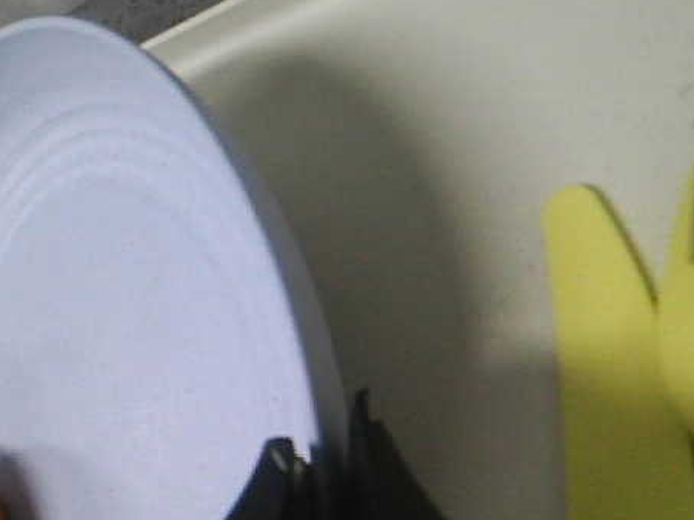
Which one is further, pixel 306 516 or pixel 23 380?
pixel 23 380

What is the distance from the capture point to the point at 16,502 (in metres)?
0.211

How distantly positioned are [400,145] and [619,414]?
84 millimetres

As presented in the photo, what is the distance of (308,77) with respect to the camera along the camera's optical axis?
8.52 inches

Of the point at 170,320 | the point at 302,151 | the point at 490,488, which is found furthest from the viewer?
the point at 302,151

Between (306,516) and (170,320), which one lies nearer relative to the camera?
(306,516)

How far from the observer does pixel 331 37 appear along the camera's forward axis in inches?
8.47

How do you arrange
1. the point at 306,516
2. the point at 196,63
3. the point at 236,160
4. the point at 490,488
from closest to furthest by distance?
the point at 306,516, the point at 236,160, the point at 490,488, the point at 196,63

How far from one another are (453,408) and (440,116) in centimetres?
7.0

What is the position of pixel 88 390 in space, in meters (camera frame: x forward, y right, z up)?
(0.191, -0.066, -0.033)

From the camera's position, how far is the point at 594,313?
0.143 meters

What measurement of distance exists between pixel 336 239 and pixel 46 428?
9.5cm

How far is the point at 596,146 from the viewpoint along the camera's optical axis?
0.156m

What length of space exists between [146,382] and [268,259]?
7.7cm

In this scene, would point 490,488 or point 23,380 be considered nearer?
point 490,488

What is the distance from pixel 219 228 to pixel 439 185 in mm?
53

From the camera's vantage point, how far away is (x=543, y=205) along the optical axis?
159 mm

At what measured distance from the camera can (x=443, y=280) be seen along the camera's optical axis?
169 millimetres

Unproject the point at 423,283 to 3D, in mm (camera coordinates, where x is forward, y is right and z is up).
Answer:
(172, 17, -5)

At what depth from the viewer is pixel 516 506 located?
0.144 metres

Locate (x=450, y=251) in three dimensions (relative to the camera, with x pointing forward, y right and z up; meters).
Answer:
(0.170, 0.023, 0.002)

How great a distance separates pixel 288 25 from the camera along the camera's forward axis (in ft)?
0.750
